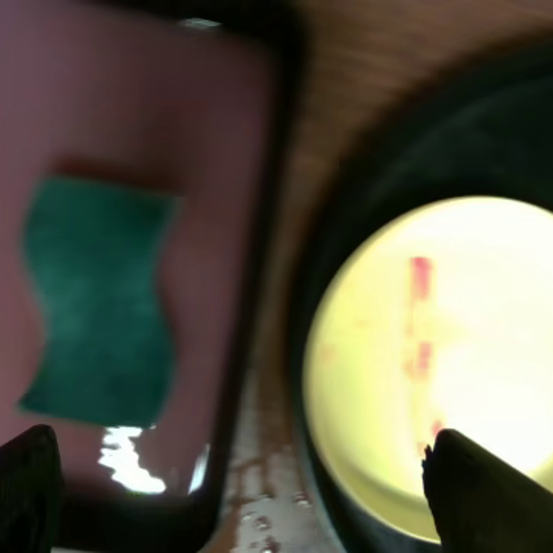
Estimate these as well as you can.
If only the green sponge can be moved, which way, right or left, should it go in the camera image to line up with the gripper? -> right
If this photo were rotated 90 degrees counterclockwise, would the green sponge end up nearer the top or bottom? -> bottom
